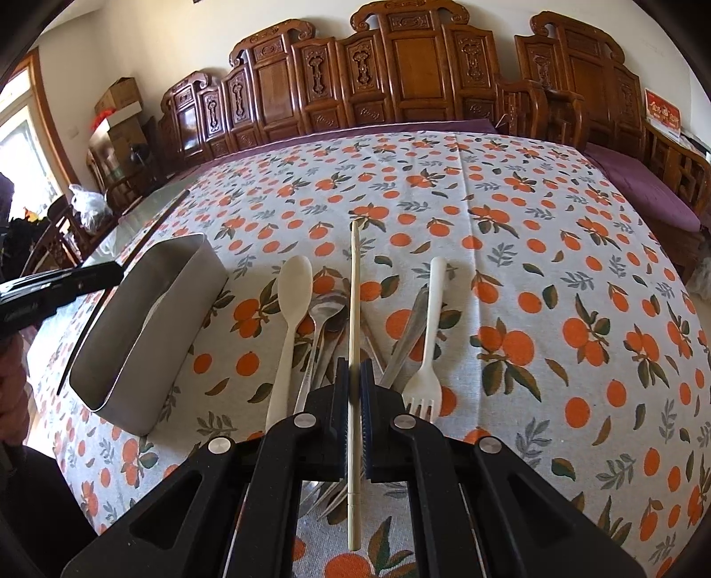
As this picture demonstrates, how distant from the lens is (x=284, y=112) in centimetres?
111.1

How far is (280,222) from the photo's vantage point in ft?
1.090

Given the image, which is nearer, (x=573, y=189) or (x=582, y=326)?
(x=582, y=326)

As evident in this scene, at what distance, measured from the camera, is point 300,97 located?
3.421 feet

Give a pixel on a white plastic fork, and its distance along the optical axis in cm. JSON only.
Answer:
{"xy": [428, 346], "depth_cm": 17.6}

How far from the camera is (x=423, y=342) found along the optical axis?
18.2 centimetres

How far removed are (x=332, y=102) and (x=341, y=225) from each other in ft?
3.640

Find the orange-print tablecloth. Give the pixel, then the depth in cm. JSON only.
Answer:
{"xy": [554, 311], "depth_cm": 17.1}

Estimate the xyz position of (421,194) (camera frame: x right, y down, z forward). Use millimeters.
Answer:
(83, -132, 316)

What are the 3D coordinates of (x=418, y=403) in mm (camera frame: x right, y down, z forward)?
(39, 62, 153)

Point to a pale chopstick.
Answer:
(353,311)

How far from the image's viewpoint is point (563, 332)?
15.9 cm

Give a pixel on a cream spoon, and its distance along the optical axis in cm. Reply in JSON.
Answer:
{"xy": [291, 307], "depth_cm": 22.1}

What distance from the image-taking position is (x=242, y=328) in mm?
224

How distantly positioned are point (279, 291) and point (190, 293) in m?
0.087

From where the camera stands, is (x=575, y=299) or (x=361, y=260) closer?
(x=575, y=299)

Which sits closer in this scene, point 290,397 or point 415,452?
point 415,452

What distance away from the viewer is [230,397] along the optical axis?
18.0 cm

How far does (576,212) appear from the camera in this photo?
0.804 ft

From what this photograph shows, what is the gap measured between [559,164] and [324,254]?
0.442 m

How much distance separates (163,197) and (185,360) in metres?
0.741
